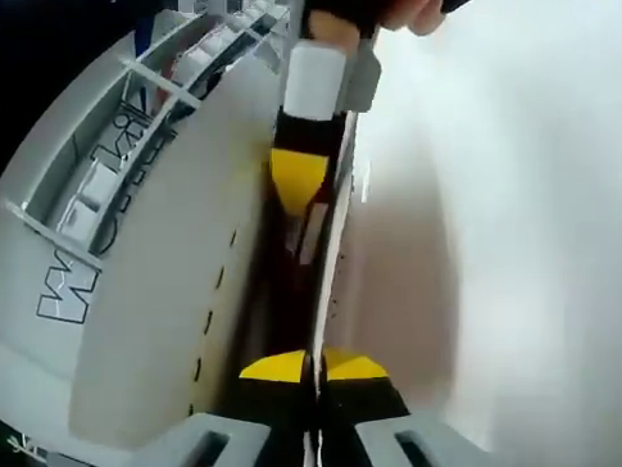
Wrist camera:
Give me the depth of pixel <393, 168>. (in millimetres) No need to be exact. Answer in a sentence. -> Pixel <393, 168> lies at roughly 251 millimeters from the camera.
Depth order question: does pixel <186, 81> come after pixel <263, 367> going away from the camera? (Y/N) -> Y
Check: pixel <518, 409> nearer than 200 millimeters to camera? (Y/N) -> Y
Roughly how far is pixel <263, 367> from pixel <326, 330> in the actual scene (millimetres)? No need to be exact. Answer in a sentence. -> Between pixel <263, 367> and pixel <326, 330>, the distance is 146 millimeters.
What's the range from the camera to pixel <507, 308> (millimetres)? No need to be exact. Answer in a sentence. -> The scene depth at pixel <507, 308> is 122 millimeters.
